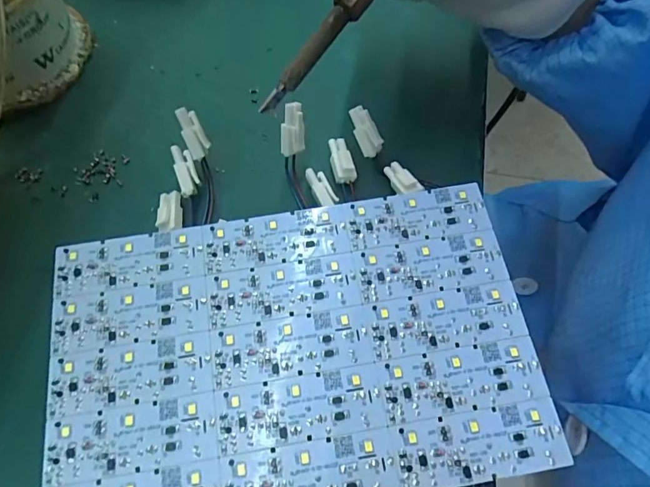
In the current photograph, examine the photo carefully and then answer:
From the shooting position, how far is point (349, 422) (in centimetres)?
16.8

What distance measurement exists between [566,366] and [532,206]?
23.5cm

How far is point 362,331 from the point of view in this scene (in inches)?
7.14

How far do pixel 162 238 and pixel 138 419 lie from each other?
2.96 inches

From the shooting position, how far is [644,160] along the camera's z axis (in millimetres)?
231

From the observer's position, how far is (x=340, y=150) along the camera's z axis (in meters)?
0.23

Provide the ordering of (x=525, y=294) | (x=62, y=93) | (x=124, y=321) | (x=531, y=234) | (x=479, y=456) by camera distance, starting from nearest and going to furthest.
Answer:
(x=479, y=456) < (x=124, y=321) < (x=62, y=93) < (x=525, y=294) < (x=531, y=234)

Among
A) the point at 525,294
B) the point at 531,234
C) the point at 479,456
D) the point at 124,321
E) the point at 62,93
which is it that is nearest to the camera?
the point at 479,456

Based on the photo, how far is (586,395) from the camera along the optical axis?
20.6 cm

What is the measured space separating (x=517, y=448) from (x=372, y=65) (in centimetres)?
22.2

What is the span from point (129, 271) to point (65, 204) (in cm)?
7.0

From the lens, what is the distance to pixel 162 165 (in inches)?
9.42

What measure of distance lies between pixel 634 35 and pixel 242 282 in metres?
0.20

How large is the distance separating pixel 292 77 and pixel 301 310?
0.314 ft

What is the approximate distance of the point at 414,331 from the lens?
0.18 meters

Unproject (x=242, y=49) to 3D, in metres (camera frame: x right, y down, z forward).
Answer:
(-0.053, -0.126, 0.287)

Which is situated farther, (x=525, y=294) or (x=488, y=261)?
(x=525, y=294)

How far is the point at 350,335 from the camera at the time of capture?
7.12 inches

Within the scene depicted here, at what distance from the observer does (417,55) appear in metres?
0.27

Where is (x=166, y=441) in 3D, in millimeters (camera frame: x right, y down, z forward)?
(-60, 75, 167)

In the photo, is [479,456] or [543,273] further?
[543,273]

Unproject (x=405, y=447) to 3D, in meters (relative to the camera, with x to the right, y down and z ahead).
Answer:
(0.030, 0.076, 0.165)
